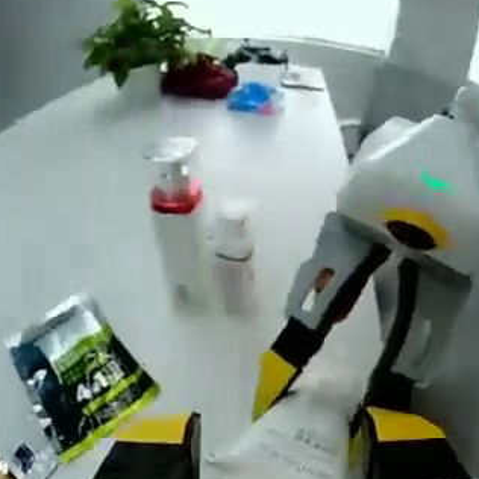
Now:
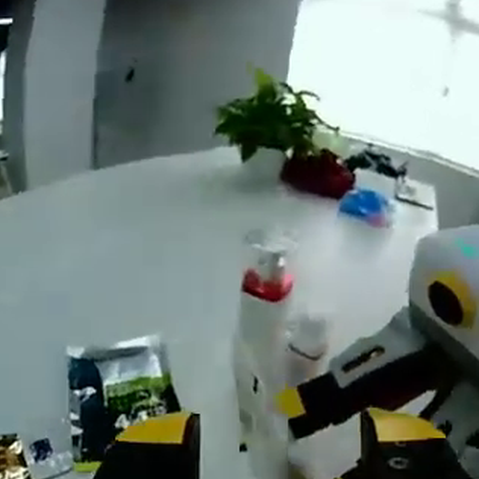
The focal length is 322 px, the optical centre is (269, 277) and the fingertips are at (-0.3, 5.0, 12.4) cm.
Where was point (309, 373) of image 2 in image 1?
[243, 278]
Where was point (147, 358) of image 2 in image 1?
[81, 316]
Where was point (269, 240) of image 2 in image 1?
[165, 149]
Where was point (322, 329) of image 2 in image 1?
[243, 227]
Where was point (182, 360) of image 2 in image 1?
[115, 304]
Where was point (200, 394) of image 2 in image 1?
[144, 333]
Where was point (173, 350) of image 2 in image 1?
[103, 299]
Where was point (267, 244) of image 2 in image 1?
[165, 155]
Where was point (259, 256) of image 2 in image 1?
[160, 170]
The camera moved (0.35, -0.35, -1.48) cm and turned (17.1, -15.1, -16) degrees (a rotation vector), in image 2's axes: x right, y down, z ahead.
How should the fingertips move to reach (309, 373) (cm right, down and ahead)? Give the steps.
Match in image 1: (243, 278)
Lens distortion: small
With the camera's turn undone = (243, 278) rotated by (-17.1, 15.1, 16) degrees = (316, 382)
Disparity in y = 382 - 373 = 9 px, too small to triangulate
Depth ~ 27.2 cm
Right of the camera ~ 3.6 cm
Down from the camera ~ 8.4 cm
Offset = (right, down, depth) - fingertips = (3.6, 8.4, 27.2) - (-0.3, 5.0, 12.4) = (3.9, 3.4, 14.8) cm
Between the fingers? no
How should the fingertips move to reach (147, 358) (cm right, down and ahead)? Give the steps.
Match in image 1: (81, 316)
Lens distortion: too large to triangulate
Depth ~ 33.7 cm
Right of the camera ~ -13.7 cm
Down from the camera ~ 9.1 cm
Offset = (right, down, depth) - fingertips = (-13.7, 9.1, 33.7) - (-0.3, 5.0, 12.4) = (-13.4, 4.1, 21.3) cm
Between the fingers? no
